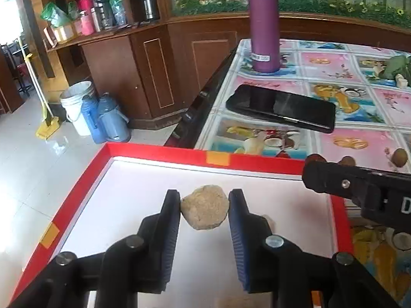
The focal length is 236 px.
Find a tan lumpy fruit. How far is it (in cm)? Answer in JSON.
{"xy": [205, 212], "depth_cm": 11.6}
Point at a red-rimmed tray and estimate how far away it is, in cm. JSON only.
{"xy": [146, 153], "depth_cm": 27.0}
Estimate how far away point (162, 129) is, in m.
1.686
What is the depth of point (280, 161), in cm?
23.5
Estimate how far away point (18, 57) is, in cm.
269.3
